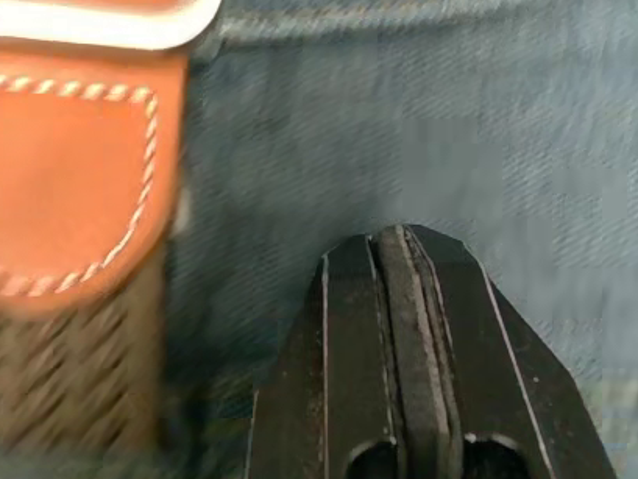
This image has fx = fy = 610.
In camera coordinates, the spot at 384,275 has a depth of eight centimetres.
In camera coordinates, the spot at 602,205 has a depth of ten centimetres.
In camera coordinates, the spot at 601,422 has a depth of ten centimetres.
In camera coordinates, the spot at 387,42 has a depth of ten centimetres.
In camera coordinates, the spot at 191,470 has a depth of eight centimetres.
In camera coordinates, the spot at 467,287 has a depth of seven centimetres.
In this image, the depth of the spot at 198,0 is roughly eight centimetres.
